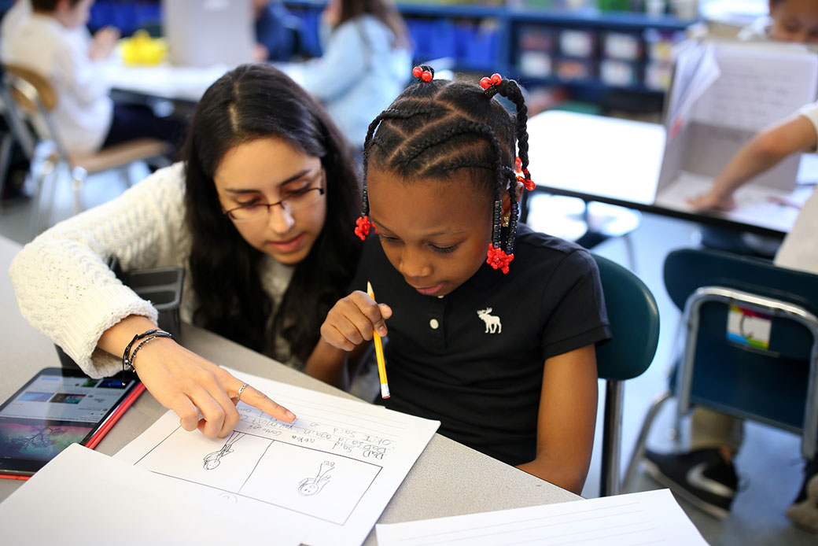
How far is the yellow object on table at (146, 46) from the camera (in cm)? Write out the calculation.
Opposite edges: (117, 48), (168, 48)
Actual span across the view ~ 27.5 cm
Span in pixels = 168 - 117 = 51 px
Focal length ~ 640 px
Distance from the camera = focal length * actual span / span in pixels = 640 * 27.5 / 51 = 345.1 cm
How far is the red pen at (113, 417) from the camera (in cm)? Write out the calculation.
Opposite edges: (143, 384), (88, 448)
Actual span across the view ~ 11.4 cm
Span in pixels = sqrt((143 - 88)**2 + (448 - 384)**2) = 84 px
Distance from the camera = focal length * actual span / span in pixels = 640 * 11.4 / 84 = 86.9 cm
